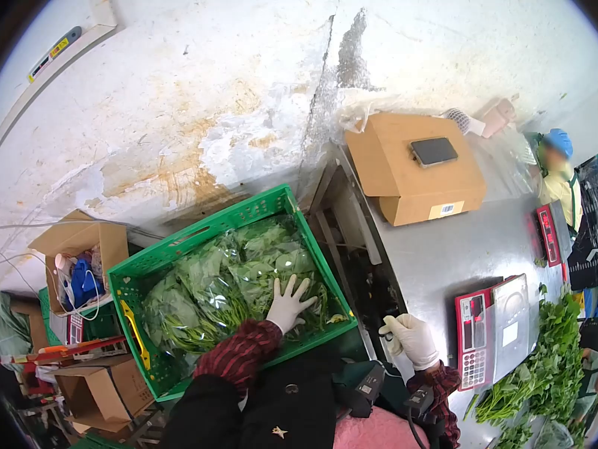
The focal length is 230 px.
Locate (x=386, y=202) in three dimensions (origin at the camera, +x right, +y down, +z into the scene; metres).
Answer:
(0.208, -0.055, 0.523)

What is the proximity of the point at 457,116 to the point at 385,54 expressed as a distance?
459mm

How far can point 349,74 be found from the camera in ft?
1.390

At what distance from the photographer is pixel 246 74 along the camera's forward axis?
358 mm

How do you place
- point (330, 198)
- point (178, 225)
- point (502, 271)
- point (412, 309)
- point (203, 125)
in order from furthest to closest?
point (330, 198) → point (178, 225) → point (502, 271) → point (412, 309) → point (203, 125)

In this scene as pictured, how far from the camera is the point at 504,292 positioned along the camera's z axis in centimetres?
42.5

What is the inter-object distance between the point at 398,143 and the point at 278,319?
0.538 meters

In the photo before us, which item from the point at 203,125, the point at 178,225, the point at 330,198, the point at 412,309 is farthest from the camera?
the point at 330,198

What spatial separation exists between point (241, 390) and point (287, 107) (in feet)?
1.980

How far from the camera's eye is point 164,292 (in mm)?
605

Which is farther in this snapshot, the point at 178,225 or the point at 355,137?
the point at 178,225

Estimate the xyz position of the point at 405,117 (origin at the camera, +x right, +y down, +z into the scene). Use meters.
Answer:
(0.296, -0.309, 0.549)

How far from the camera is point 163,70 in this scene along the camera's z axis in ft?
0.892

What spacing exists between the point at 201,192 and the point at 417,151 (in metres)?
0.668

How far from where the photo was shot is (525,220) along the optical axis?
2.108ft

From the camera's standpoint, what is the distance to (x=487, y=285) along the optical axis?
21.76 inches

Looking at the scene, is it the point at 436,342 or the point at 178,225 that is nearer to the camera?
the point at 436,342

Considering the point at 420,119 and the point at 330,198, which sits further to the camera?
the point at 330,198

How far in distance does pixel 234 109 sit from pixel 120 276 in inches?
22.92

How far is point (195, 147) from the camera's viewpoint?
514 millimetres

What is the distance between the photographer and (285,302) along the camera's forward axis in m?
0.569

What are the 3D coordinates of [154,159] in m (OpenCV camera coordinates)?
(-0.365, -0.167, 0.481)

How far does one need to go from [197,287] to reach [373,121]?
0.681 m
